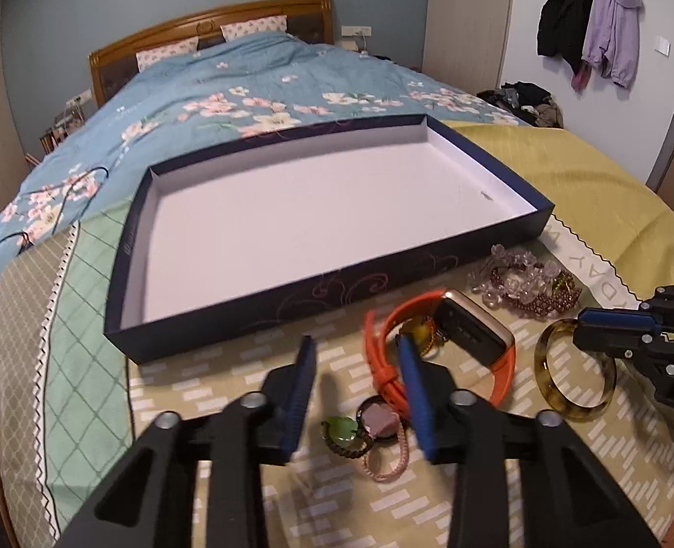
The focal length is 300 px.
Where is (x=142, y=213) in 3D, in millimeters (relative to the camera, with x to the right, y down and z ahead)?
(-160, -48, 202)

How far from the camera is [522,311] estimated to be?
0.15 metres

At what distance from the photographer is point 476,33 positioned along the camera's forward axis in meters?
1.42

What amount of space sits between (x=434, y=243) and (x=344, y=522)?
142 millimetres

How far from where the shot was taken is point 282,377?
0.303ft

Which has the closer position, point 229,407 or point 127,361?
point 229,407

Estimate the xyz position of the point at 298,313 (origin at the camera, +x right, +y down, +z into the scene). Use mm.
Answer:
(-20, 20, 148)

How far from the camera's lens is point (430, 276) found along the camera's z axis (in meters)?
0.17

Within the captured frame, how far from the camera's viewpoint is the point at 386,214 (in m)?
0.21

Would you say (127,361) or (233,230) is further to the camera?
(233,230)

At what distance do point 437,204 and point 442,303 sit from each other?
0.11 meters

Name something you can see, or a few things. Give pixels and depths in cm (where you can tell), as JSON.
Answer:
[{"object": "dark-blue tray", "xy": [305, 294], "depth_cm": 13.9}, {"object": "tortoiseshell bangle", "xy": [570, 405]}, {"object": "purple bead bracelet", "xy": [527, 285]}, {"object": "blue floral quilt", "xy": [256, 82]}, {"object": "orange watch", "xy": [469, 333], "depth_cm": 13.2}]

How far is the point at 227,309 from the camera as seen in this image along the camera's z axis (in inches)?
4.94

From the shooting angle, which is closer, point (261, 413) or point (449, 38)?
point (261, 413)

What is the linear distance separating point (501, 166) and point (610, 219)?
0.16 m

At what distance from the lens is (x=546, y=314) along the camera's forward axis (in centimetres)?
14.8

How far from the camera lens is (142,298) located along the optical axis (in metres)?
0.17

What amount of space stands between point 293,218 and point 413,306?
0.375 ft
